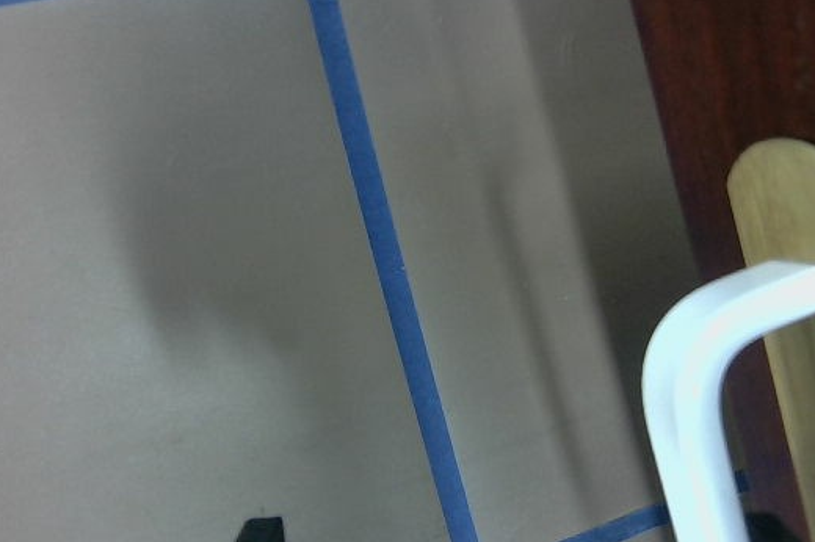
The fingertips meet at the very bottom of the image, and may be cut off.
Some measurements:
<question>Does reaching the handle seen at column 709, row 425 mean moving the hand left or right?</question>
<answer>right</answer>
